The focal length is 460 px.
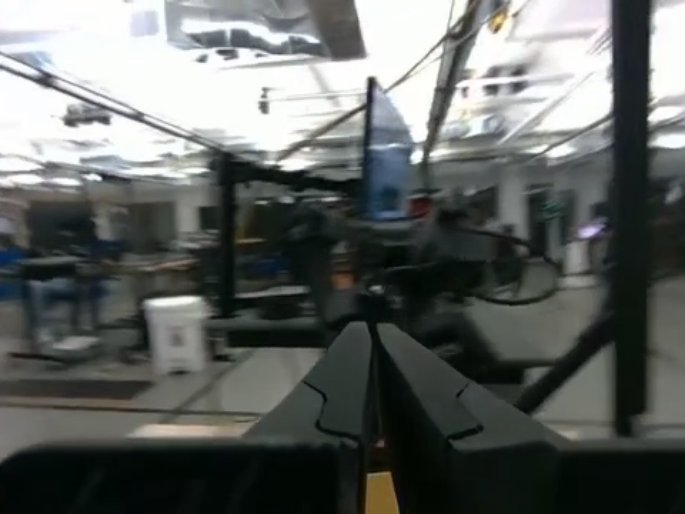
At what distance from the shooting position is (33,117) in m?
4.653

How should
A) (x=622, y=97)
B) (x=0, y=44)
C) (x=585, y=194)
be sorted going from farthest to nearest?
(x=585, y=194) > (x=0, y=44) > (x=622, y=97)

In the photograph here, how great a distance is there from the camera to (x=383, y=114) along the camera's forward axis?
0.959 m

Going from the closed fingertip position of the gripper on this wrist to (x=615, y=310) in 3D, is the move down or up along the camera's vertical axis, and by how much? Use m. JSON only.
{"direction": "down", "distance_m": 0.044}

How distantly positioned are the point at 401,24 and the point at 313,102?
1.492m

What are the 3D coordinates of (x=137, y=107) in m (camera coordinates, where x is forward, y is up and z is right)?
(4.511, 1.474, -2.028)

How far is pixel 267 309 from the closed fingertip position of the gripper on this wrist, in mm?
1055

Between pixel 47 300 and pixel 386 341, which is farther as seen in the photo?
pixel 47 300

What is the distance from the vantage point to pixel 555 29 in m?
3.842

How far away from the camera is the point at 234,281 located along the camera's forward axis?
1113mm

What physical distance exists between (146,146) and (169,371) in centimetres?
262.7

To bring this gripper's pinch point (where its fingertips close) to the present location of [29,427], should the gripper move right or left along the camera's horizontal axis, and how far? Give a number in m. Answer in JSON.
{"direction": "left", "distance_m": 1.938}

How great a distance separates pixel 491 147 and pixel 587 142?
3.076 feet

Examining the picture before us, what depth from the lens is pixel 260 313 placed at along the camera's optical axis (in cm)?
110.9

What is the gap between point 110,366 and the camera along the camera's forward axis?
3877 mm

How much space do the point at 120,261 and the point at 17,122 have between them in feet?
5.871

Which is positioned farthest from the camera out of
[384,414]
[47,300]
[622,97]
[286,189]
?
[47,300]

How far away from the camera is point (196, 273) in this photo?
16.028 ft

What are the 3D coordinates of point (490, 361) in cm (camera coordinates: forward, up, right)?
(97.1, -22.0, 30.8)

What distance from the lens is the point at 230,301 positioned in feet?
3.638

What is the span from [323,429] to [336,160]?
5.141 metres

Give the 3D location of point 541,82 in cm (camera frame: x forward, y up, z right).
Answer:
(457.5, 171.5, 195.1)

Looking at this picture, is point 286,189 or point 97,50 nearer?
point 286,189

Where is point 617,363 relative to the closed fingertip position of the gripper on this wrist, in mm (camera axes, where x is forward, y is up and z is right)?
(459, -110, 329)

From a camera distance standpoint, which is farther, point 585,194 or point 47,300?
point 585,194

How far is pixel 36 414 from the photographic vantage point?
294.8cm
